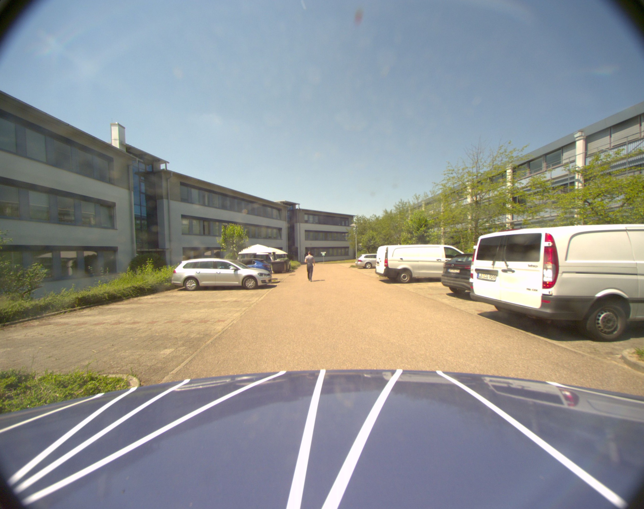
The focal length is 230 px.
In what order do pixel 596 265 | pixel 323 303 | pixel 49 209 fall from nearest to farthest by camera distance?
1. pixel 596 265
2. pixel 323 303
3. pixel 49 209

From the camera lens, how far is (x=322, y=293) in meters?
9.45

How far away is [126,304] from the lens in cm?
822

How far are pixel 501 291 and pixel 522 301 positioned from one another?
1.48 feet

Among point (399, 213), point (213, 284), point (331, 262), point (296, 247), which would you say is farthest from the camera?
point (296, 247)

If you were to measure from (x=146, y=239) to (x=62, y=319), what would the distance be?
1742 centimetres

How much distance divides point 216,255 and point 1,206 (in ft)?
61.4

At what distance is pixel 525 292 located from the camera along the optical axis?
3846mm

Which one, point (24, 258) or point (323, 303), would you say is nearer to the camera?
point (323, 303)

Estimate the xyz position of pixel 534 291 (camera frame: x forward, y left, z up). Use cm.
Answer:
(373, -349, -57)

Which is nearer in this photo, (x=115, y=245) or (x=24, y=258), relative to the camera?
(x=24, y=258)

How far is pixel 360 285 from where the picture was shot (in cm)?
1145

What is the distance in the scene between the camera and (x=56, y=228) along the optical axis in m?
12.8

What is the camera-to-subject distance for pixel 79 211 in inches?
557

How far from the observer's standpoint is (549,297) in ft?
11.9

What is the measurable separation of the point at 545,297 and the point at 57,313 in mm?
11379

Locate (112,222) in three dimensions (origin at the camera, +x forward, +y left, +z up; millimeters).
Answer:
(16413, 15284, 2496)

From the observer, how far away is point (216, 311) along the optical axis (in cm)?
713

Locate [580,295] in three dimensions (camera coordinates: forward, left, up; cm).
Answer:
(345, -392, -59)

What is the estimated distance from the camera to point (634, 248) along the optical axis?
3631 millimetres

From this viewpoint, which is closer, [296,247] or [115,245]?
[115,245]

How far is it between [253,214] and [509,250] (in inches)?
1214

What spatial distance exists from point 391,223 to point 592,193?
21.4m
